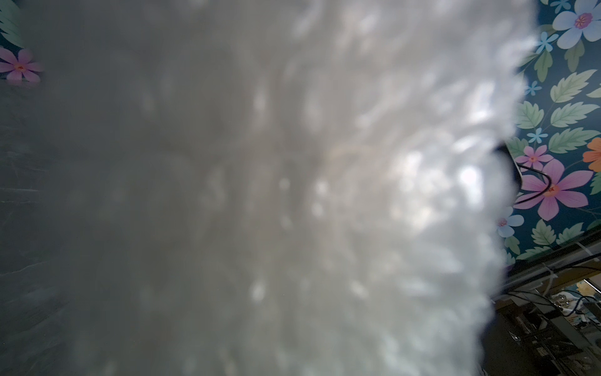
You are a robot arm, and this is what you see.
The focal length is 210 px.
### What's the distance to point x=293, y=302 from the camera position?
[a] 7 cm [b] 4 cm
[a] 7 cm

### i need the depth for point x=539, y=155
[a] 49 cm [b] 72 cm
[a] 49 cm

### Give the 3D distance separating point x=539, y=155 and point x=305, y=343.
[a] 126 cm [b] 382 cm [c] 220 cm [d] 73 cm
[d] 73 cm

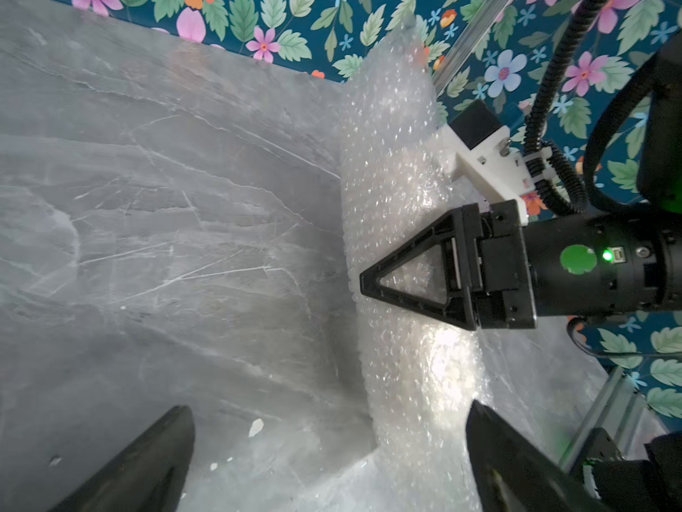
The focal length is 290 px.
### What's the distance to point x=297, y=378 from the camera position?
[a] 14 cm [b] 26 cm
[b] 26 cm

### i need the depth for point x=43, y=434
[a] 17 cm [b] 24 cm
[a] 17 cm

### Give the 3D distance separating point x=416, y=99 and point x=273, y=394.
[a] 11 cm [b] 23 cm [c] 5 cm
[b] 23 cm

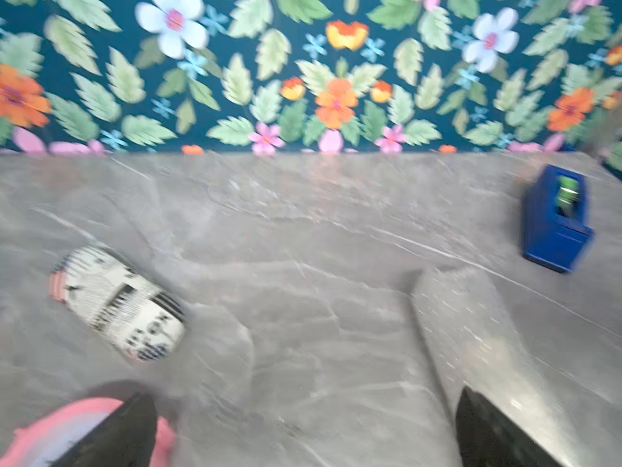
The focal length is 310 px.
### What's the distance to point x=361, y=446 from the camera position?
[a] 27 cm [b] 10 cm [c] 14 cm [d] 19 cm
[a] 27 cm

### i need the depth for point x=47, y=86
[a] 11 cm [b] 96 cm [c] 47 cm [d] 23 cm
[c] 47 cm

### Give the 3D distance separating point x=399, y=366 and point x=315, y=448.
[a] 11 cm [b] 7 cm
[a] 11 cm

